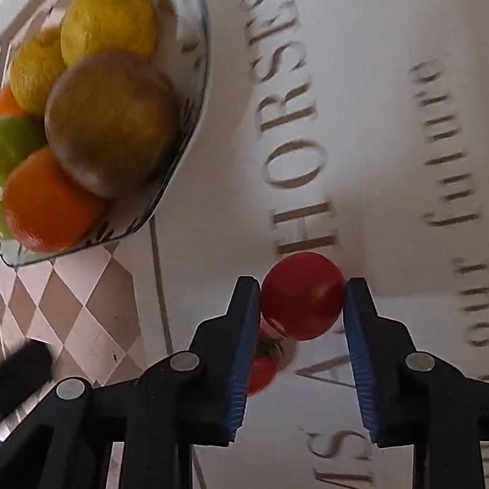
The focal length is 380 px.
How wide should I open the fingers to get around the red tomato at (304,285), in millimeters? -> ~29 millimeters
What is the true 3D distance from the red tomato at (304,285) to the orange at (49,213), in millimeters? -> ~127 millimeters
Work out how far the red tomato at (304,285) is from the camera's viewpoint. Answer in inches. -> ~4.7 inches
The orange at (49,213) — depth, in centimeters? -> ~15.4 centimeters
